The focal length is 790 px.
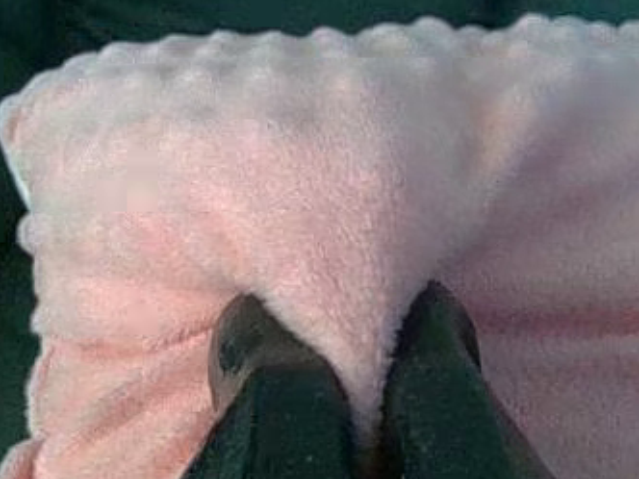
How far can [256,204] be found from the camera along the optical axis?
0.094 metres

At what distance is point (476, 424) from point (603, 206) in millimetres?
66

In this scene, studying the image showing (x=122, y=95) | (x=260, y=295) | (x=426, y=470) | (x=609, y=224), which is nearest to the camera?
(x=426, y=470)

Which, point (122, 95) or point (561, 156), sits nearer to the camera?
point (561, 156)

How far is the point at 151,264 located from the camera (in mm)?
116

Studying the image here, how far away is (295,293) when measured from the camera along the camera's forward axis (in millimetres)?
83

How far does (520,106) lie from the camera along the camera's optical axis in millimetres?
125

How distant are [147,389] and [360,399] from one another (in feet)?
0.175

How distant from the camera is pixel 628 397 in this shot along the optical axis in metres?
0.110

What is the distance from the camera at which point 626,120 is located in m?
0.135

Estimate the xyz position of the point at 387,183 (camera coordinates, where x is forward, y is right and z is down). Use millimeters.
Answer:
(91, 8, -6)

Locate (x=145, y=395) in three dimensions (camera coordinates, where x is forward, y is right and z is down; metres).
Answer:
(0.118, -0.027, 0.024)

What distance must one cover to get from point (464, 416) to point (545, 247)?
5.4 cm

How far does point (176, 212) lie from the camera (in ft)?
0.354

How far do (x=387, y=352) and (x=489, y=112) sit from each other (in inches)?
2.32

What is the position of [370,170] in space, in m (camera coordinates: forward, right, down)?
(0.092, 0.006, -0.008)

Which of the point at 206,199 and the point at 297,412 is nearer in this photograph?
the point at 297,412

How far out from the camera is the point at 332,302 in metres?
0.080

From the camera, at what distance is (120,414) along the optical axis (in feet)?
0.394

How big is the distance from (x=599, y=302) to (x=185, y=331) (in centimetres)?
6.1

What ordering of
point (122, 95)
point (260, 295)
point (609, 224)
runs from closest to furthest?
point (260, 295) → point (609, 224) → point (122, 95)

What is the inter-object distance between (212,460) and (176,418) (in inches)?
1.83

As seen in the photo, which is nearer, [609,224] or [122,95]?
[609,224]
